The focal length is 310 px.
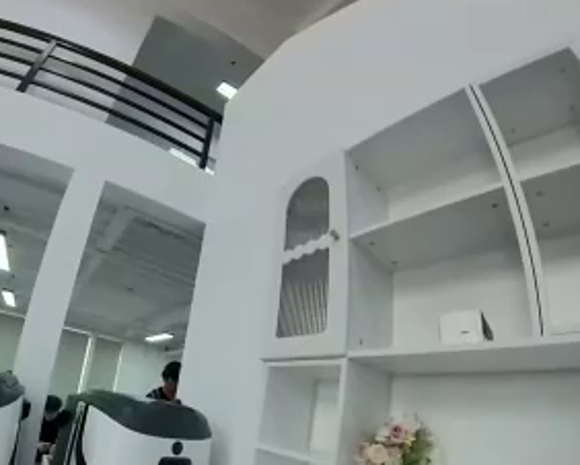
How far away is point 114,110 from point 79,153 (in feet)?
2.473

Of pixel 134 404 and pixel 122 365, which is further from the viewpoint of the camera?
pixel 122 365

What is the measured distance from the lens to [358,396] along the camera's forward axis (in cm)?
70.3

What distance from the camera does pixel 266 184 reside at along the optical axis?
6.003ft

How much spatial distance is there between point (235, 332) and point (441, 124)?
1.172 m

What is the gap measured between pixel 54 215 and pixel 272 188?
6.675 feet

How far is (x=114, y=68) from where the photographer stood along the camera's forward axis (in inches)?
98.74

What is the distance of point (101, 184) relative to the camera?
1778mm

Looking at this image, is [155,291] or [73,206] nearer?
[73,206]

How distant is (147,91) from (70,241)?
5.958 ft

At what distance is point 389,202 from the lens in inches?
44.98

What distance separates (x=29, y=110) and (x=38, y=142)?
0.921 feet

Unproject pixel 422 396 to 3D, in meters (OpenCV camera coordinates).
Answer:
(0.378, 0.399, 0.768)

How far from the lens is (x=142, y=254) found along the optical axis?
10.044ft

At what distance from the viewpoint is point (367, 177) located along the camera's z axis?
1097 millimetres

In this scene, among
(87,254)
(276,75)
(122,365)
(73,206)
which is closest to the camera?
(73,206)

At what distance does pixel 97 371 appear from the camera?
4.577 metres

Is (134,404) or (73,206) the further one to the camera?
(73,206)

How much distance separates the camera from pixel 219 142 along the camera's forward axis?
2.988 m

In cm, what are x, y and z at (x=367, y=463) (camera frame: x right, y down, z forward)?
(19.7, 46.0, 55.3)

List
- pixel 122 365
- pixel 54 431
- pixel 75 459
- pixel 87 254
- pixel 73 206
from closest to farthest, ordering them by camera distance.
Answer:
pixel 75 459, pixel 54 431, pixel 73 206, pixel 87 254, pixel 122 365

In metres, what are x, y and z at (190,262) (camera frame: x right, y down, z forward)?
(-1.044, 0.285, 3.237)

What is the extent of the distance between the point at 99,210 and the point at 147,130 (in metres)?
0.776
